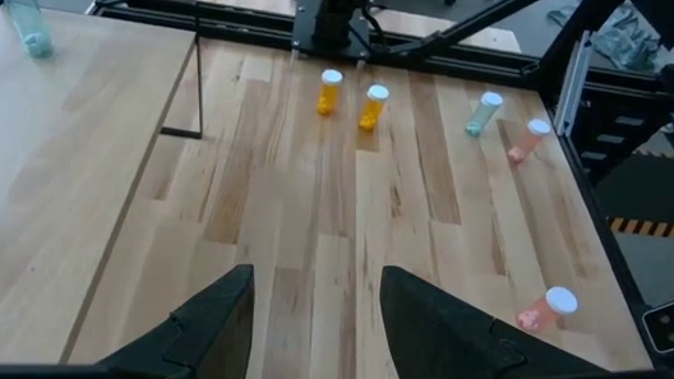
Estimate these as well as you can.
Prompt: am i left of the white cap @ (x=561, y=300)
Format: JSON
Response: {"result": true}

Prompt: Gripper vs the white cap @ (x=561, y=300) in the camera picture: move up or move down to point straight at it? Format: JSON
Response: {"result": "down"}

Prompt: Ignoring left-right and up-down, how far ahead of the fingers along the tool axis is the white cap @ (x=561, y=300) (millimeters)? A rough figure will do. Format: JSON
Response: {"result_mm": 245}

